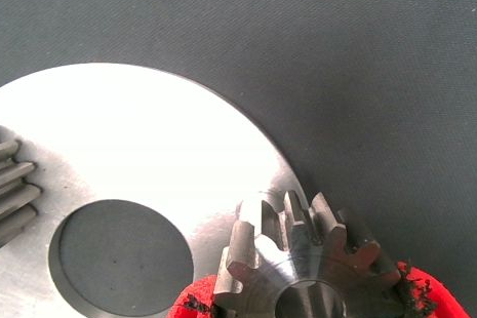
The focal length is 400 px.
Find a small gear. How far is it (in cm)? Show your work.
Pixel: (320, 292)
Edge pixels: (215, 290), (391, 290)
Size in the image = 391 − 215 = 176 px
Physical size ≈ 3.8 cm
Depth = focal length × physical size / size in the image = 400 × 3.8 / 176 = 8.6 cm
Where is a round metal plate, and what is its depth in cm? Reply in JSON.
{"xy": [145, 136], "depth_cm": 12.3}
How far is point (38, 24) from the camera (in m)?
0.119
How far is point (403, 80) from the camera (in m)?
0.129
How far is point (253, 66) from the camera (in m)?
0.126
